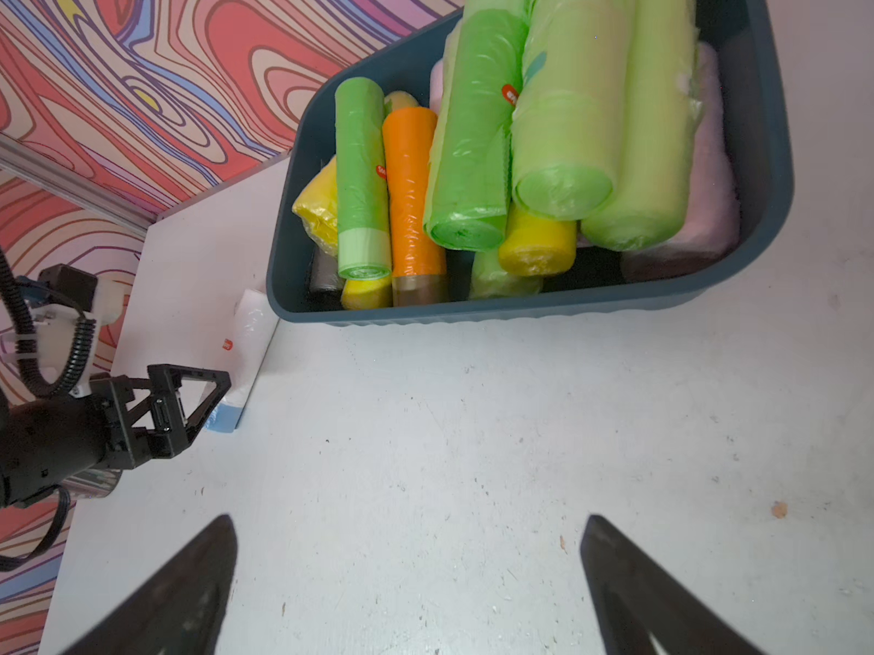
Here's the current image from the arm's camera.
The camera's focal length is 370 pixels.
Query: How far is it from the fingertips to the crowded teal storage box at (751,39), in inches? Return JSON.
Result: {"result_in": 10.9}
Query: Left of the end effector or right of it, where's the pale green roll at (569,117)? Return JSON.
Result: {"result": "right"}
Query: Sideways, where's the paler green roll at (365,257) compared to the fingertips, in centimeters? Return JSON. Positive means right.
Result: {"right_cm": -3.4}
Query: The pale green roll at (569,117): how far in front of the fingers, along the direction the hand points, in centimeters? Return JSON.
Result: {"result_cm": 13.3}
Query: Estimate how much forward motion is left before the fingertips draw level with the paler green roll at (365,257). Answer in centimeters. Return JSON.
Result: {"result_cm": 21.2}
